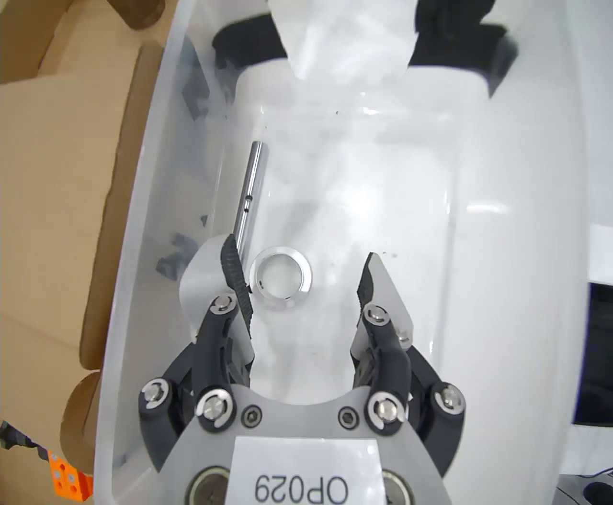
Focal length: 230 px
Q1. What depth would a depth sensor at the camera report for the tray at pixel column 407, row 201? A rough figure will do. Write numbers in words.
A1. Eighteen centimetres.

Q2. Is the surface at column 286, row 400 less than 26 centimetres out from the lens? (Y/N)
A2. Y.

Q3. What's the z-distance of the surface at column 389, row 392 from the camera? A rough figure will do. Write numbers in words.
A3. Six centimetres.

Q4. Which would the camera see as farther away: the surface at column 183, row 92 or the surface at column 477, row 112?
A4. The surface at column 477, row 112.

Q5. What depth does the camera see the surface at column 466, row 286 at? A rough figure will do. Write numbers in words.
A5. Seventeen centimetres.

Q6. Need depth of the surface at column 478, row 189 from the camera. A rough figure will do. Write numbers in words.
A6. Eighteen centimetres.

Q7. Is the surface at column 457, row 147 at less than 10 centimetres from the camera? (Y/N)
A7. N.

